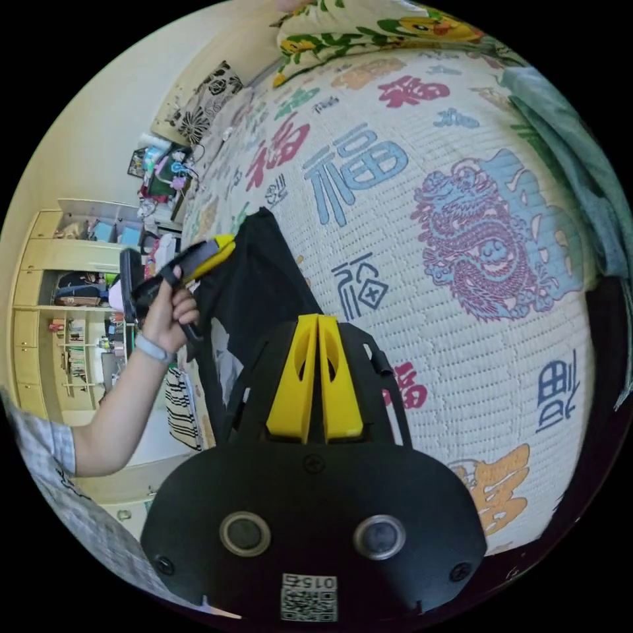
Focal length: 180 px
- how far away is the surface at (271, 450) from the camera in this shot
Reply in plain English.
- The surface at (271, 450) sits about 0.047 m away.
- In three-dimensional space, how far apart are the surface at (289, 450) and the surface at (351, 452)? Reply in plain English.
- Somewhere around 0.019 m.
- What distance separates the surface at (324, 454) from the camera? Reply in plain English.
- That's 0.047 m.
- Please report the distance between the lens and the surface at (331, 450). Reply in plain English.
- I'd say 0.048 m.
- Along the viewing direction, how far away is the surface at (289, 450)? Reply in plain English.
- Looks like 0.047 m.
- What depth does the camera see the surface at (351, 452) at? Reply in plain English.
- Looks like 0.047 m.
